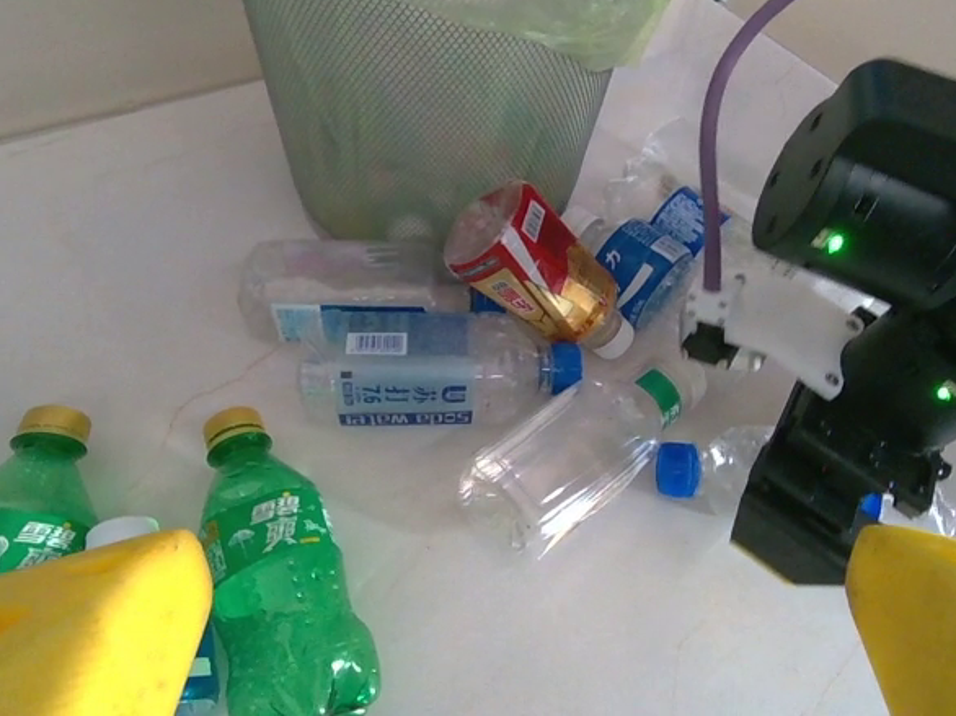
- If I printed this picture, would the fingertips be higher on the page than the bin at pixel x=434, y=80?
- nope
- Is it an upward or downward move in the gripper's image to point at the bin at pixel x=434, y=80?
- up
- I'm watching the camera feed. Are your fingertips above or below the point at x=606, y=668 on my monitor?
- above
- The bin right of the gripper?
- nope
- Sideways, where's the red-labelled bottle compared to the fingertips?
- right by 0.5 centimeters
